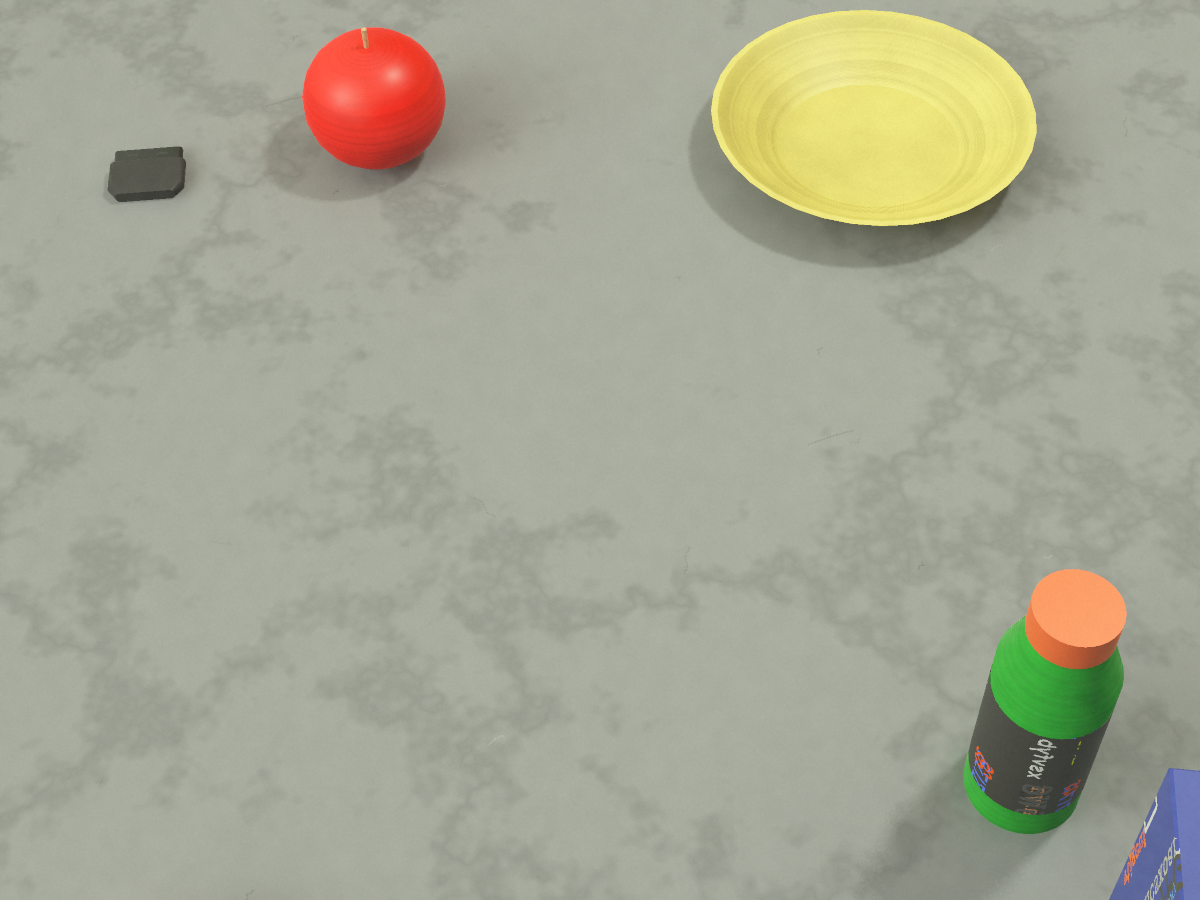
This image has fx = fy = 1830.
[INFO] the point at (1036, 39) observed depth (centimeters): 94.1
[INFO] the bottle at (1047, 704) distance to camera (centimeters): 59.8
[INFO] proximity winner the plate at (873, 117) vs the point at (1029, 749): point at (1029, 749)
[INFO] Euclidean distance the point at (267, 363) to the bottle at (1047, 704) (centimeters): 38.4
[INFO] the plug at (147, 174) observed depth (centimeters): 88.1
[INFO] depth to the point at (931, 26) (centimeters): 91.3
[INFO] the point at (977, 141) depth (centimeters): 88.2
